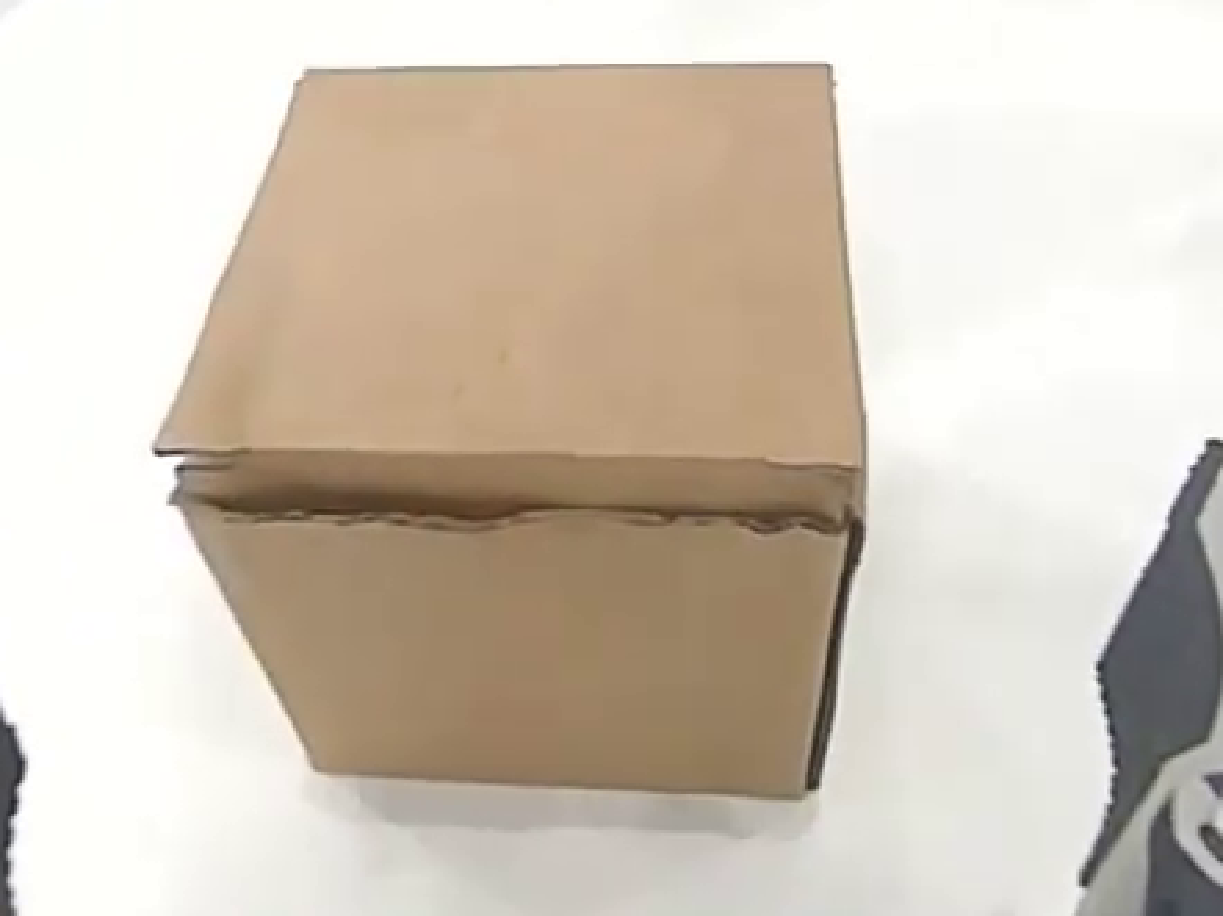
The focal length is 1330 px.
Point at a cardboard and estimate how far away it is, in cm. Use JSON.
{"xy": [516, 430], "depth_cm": 15.1}
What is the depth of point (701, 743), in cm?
19.5
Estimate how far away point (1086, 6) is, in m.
0.325
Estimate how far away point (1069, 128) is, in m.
0.300
